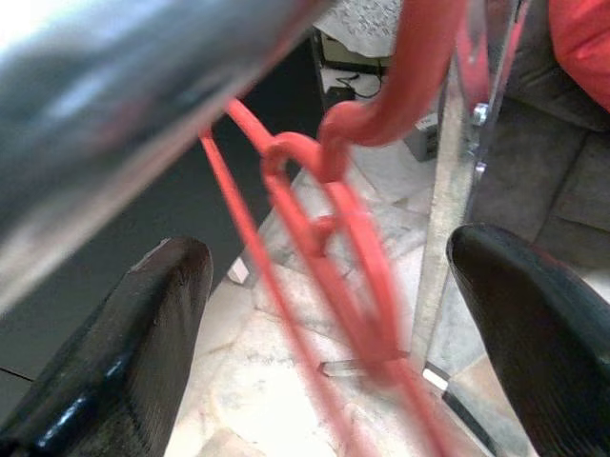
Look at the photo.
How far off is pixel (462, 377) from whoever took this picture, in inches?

30.6

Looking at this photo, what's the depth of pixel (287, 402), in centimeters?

81.5

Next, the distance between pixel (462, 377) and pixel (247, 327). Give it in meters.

0.489

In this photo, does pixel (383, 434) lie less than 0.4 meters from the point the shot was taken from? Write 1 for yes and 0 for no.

0

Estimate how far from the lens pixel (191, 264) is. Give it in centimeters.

8.6

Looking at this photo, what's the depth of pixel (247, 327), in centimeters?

93.6

